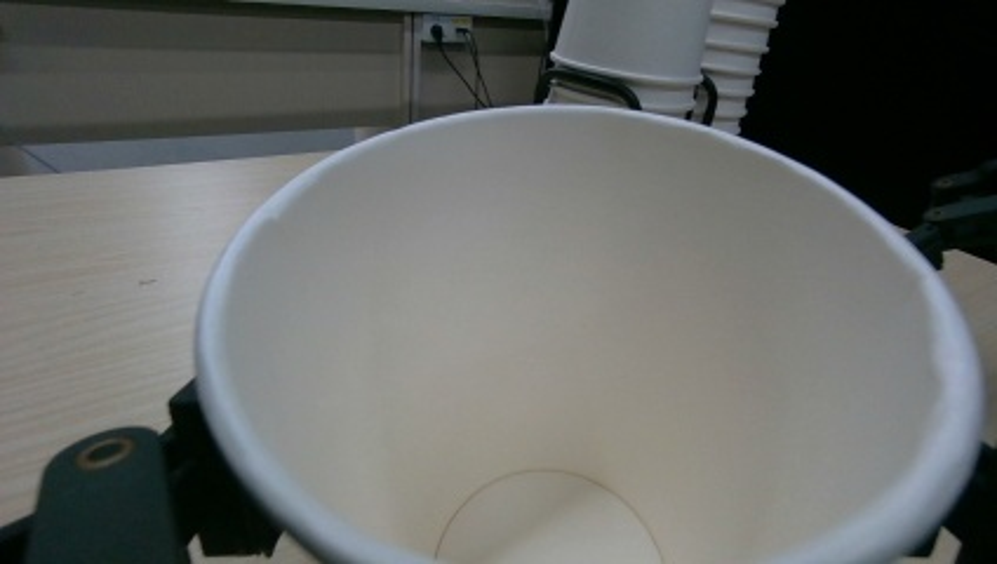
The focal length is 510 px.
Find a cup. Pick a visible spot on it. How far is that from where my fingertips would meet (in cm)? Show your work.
Where the fingertips would meet: pixel (541, 316), depth ≈ 11.4 cm
Cup: pixel (589, 341), depth ≈ 15.1 cm
Forward = object depth - fingertip depth = 15.1 - 11.4 = 3.7 cm
Right of the fingertips ≈ 1.7 cm
Down from the fingertips ≈ 1.0 cm
Straight-line distance = sqrt(forward^2 + right^2 + down^2) = sqrt(3.7^2 + 1.7^2 + 1.0^2) = 4.2 cm
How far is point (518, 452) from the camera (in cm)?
16.9
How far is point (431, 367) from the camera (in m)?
0.133
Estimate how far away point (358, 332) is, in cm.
10.3
